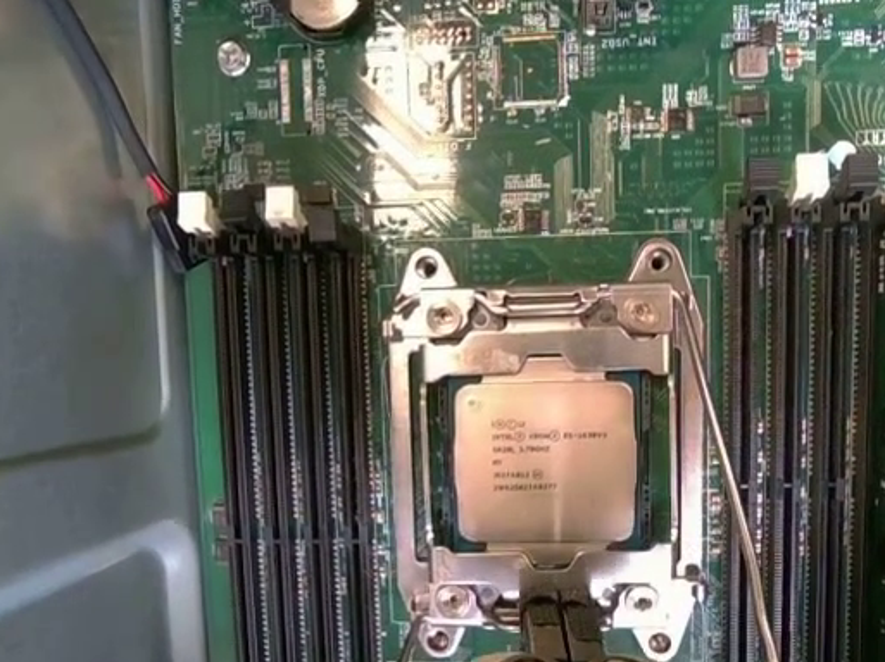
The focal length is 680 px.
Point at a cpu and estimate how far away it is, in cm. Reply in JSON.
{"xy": [544, 455], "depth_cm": 16.2}
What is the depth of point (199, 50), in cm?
16.7
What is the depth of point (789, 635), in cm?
16.7
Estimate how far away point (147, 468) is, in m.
0.161
